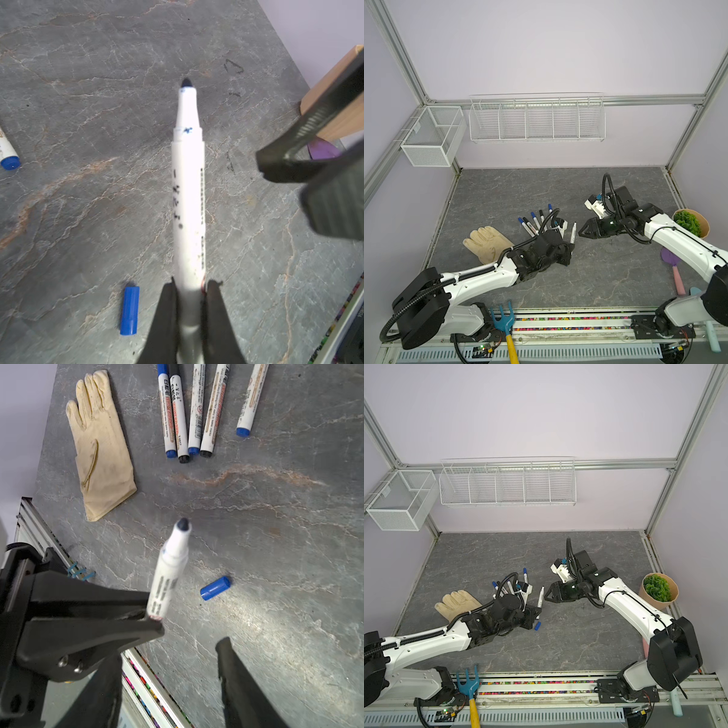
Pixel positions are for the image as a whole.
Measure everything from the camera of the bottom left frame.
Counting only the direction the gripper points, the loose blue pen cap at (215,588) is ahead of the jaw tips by 0.133 m.
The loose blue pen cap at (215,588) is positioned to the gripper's right.
